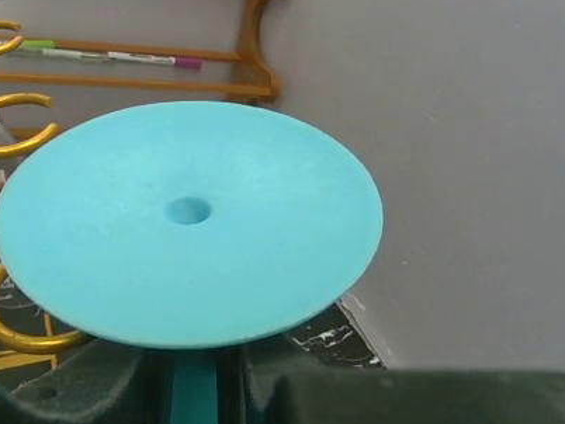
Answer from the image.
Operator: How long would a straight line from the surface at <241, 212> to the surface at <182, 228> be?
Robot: about 1.2 cm
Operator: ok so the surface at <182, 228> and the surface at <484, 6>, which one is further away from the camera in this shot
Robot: the surface at <484, 6>
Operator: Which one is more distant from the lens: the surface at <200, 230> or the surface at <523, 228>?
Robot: the surface at <523, 228>
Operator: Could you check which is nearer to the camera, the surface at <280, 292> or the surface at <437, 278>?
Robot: the surface at <280, 292>
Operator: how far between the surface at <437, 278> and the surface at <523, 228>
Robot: about 10.6 cm
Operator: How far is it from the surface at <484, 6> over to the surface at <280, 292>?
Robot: about 47.5 cm
